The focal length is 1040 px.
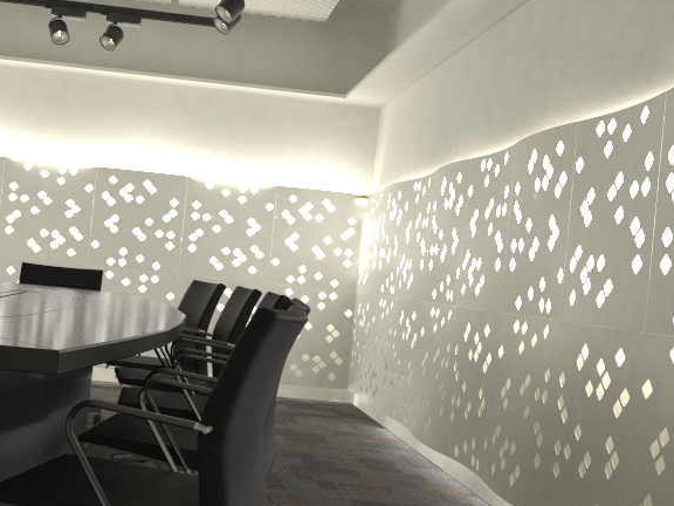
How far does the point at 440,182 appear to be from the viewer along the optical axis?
503 centimetres

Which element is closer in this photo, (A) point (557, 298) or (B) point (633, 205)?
(B) point (633, 205)

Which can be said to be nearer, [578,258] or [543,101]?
[578,258]

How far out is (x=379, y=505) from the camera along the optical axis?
153 inches

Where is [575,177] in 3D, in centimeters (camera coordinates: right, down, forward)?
(77, -24, 344)

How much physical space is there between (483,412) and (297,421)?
2.01 m

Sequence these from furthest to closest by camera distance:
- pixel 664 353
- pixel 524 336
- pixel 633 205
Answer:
pixel 524 336 → pixel 633 205 → pixel 664 353

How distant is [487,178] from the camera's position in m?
4.59

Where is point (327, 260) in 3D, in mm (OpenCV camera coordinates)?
(-69, 51, 6940)

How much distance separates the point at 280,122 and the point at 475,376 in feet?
10.7

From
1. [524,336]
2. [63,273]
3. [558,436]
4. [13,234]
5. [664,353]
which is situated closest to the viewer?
[664,353]

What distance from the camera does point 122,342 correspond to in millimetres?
2044

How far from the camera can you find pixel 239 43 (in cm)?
699

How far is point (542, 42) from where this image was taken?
4.08 m

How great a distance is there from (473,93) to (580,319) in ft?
6.47

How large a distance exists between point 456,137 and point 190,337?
6.51 ft

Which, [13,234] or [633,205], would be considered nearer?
[633,205]

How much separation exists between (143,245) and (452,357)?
9.28ft

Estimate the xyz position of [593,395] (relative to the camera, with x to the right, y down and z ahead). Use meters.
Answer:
(0.75, 0.42, 3.10)

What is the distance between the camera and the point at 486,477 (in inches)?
157

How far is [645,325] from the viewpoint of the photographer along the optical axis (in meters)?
2.85

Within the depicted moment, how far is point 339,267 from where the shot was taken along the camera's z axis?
6.95m

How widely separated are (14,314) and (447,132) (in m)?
3.25
